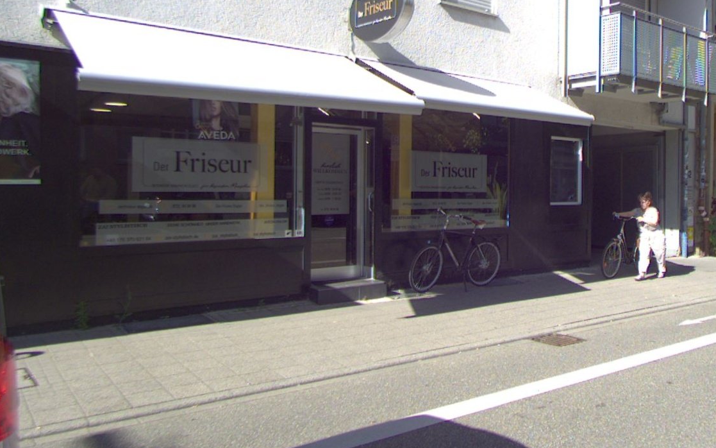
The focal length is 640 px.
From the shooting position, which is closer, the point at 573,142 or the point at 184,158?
the point at 184,158

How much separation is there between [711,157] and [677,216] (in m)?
1.72

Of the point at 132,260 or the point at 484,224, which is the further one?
the point at 484,224

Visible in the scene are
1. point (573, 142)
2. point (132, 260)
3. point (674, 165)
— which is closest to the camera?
point (132, 260)

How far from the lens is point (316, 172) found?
8990mm

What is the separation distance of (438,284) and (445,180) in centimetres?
154

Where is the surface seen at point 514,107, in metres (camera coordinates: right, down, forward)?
(2.10, -1.50, 8.29)

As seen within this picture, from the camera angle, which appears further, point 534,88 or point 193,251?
point 534,88

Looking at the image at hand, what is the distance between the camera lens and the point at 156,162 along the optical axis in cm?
754

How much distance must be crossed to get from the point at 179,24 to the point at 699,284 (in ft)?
28.6

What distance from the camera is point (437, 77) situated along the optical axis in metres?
8.70

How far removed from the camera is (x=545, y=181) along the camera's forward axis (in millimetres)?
10831

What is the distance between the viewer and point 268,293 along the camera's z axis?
824 cm

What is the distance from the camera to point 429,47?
946cm

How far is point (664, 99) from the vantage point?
12.4 m

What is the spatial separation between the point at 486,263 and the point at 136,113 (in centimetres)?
949

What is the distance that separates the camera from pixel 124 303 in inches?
289

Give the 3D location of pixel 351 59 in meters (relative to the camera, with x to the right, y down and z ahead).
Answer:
(-0.08, -2.13, 8.56)

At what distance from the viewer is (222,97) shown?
5949 millimetres

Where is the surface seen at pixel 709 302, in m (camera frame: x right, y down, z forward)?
(5.04, 1.11, 8.61)

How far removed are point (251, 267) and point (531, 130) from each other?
17.6 feet

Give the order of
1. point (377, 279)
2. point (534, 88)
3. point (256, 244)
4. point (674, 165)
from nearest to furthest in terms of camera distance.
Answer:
1. point (256, 244)
2. point (377, 279)
3. point (534, 88)
4. point (674, 165)

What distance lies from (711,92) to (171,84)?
12750 mm
